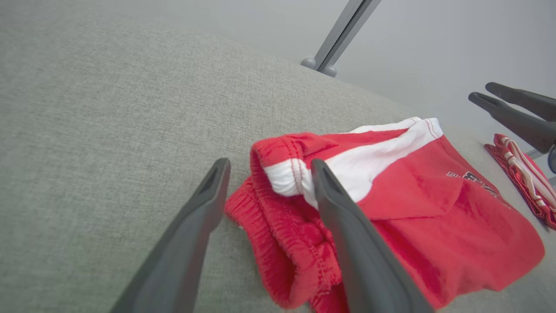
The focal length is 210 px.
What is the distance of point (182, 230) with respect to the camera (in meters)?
0.07

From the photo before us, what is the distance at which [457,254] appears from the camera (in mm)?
141

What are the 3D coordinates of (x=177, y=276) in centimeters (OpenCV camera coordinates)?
(-2.7, 3.4, 5.5)

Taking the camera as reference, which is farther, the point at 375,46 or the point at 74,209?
the point at 375,46

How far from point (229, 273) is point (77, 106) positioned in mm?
147

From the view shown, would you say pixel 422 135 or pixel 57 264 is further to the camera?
pixel 422 135

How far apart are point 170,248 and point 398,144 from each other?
0.726 ft

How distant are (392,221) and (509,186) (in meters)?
0.35

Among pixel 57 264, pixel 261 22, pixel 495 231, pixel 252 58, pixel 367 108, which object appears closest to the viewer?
pixel 57 264

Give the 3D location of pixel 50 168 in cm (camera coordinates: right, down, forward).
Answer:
(-12.6, 1.1, 11.2)

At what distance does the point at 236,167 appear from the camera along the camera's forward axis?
155mm

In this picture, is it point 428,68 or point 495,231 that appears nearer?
point 495,231

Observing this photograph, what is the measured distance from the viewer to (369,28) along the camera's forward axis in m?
0.53

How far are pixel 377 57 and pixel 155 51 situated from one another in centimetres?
57.0

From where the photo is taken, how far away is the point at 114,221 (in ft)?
0.36

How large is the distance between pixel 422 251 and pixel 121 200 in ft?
0.61

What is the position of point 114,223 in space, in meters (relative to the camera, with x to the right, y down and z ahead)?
(-0.086, 0.039, 0.109)

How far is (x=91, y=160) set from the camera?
122 millimetres

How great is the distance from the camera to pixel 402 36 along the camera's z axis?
0.54 meters

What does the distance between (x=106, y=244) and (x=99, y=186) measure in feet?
0.11

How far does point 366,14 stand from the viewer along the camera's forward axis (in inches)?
19.65

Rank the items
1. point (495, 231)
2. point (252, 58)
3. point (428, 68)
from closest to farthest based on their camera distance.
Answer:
point (495, 231) → point (252, 58) → point (428, 68)

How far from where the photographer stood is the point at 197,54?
8.77 inches
